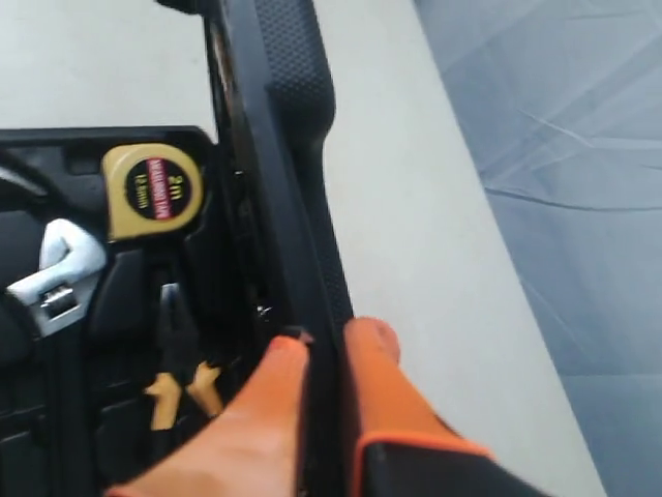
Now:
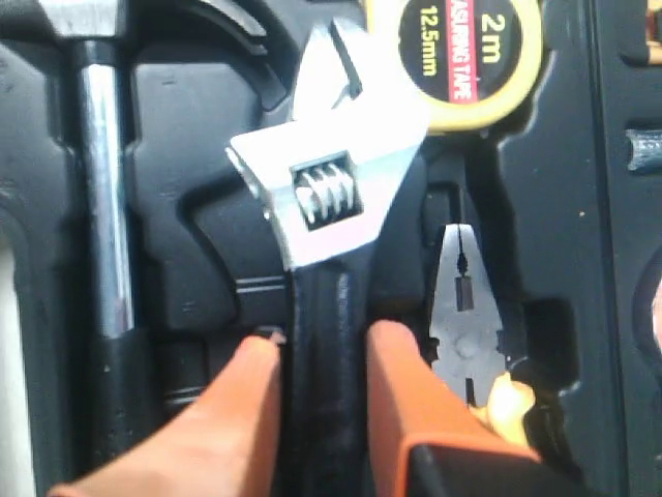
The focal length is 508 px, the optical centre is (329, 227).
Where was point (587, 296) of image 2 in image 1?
[237, 324]
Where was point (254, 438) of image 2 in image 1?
on the gripper
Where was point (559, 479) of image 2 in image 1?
on the gripper
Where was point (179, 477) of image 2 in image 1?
on the gripper
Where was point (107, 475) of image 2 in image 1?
on the gripper
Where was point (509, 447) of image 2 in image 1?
on the gripper
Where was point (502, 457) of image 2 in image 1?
on the gripper
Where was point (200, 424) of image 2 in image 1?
on the gripper
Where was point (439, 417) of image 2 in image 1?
on the gripper
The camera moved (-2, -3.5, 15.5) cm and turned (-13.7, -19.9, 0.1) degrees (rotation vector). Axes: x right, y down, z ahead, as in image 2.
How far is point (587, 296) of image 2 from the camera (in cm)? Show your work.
Match in image 1: (237, 324)
Lens distortion: small
Corrected for the turn = (237, 324) rotated by (13.7, 19.9, -0.1) degrees = (416, 200)
Disparity in x = 416 - 587 = -171 px
Pixels from centre = 416 - 329 = 87 px
Depth = (focal length * move right - pixels from centre * move ahead) / disparity = (508 * (-2) - 87 * 15.5) / (-171) = (-1016 - 1348.5) / (-171) = -2364.5 / (-171) = 13.8 cm
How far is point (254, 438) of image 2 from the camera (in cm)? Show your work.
Match in image 1: it moves with the camera, so can't triangulate
Depth: about 7.8 cm
